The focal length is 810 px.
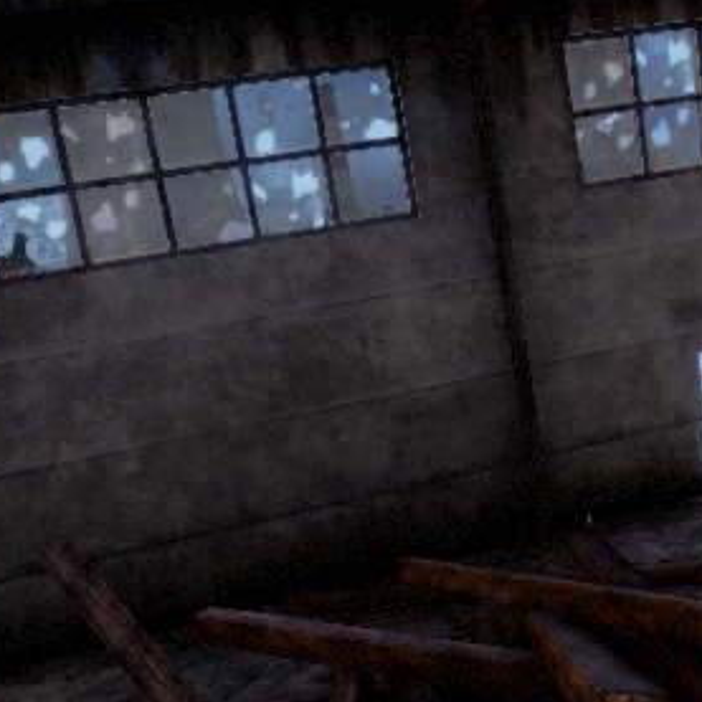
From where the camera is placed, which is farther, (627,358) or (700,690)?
(627,358)

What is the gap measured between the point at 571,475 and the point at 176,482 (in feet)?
18.8

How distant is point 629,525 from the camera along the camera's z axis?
11.6 meters

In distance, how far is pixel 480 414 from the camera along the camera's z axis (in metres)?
11.6

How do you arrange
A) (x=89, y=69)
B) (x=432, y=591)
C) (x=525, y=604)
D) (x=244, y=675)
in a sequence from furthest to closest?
(x=89, y=69), (x=432, y=591), (x=244, y=675), (x=525, y=604)

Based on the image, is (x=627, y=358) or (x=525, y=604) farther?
(x=627, y=358)

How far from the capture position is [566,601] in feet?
18.0

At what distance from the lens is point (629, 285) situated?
12.2 meters

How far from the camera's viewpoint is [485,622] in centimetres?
654

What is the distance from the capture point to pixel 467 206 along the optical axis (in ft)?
38.1

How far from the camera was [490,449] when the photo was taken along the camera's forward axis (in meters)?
11.6

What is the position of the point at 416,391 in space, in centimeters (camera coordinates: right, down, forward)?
(92, 62, 1137)

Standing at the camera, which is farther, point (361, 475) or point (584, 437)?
point (584, 437)

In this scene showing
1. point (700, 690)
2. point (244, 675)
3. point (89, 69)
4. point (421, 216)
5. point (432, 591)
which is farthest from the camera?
point (421, 216)

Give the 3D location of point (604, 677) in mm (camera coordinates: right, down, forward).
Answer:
(1035, 1338, 3182)

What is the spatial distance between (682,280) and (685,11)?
12.3 ft

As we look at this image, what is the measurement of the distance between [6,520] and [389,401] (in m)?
5.27

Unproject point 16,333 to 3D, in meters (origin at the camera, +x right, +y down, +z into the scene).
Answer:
(-4.17, -0.18, 10.12)

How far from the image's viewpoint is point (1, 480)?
10.0 meters

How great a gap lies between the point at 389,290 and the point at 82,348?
13.5ft

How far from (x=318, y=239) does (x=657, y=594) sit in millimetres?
7294

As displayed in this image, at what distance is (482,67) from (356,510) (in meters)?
6.18

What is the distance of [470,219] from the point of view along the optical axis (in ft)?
38.1
